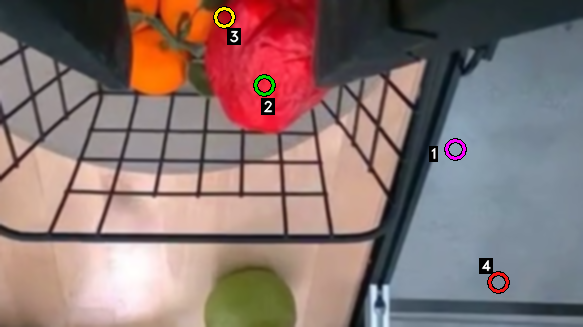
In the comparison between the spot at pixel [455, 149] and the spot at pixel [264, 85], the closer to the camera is the spot at pixel [264, 85].
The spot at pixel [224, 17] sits 0.28 m from the camera.
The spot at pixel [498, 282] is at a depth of 1.74 m.
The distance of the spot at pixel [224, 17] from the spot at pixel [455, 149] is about 1.21 m.
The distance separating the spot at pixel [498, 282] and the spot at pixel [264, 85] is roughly 1.70 m.
